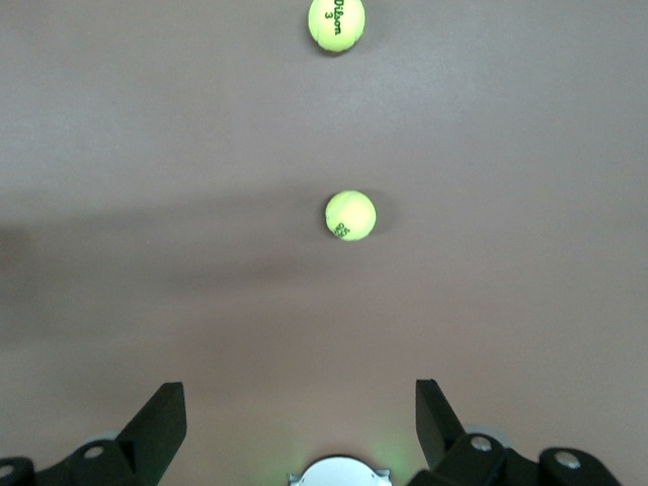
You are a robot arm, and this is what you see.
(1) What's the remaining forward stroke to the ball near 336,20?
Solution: approximately 31.7 cm
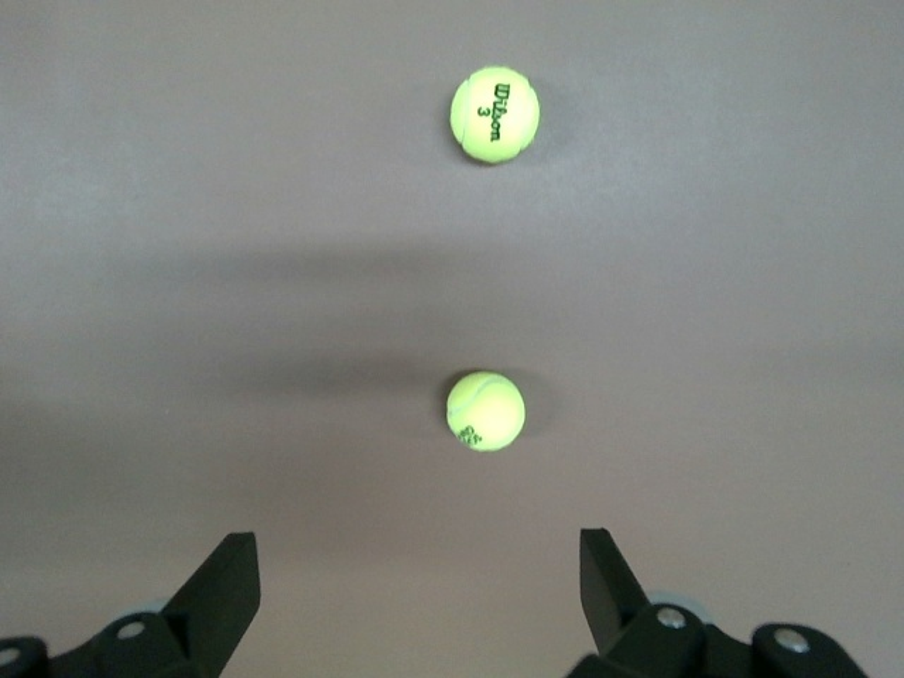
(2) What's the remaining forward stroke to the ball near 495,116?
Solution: approximately 25.5 cm
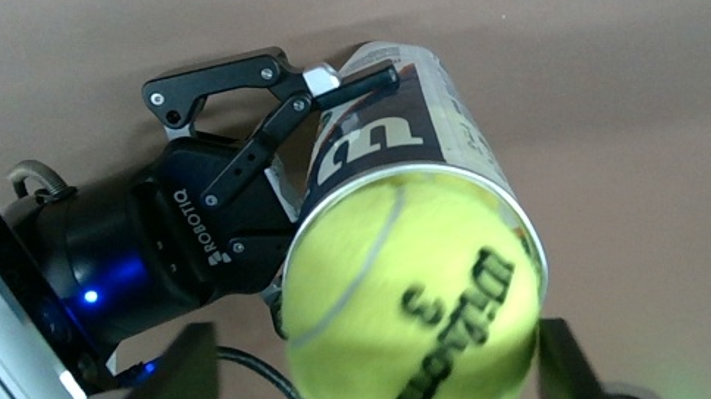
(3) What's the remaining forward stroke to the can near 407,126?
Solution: approximately 2.5 cm
